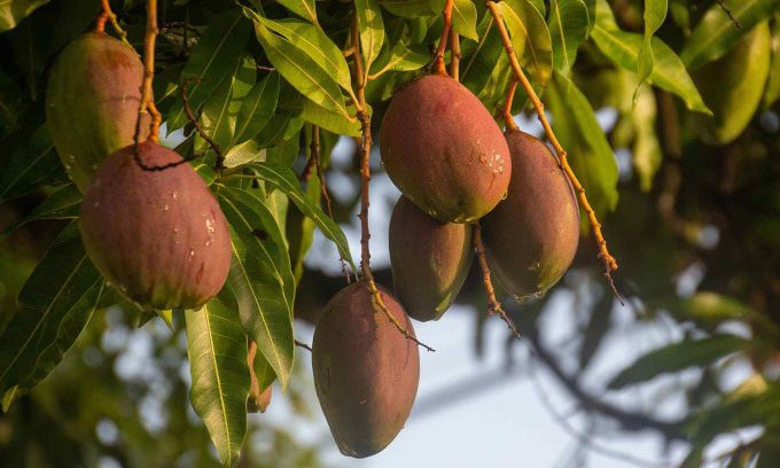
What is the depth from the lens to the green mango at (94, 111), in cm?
246.7
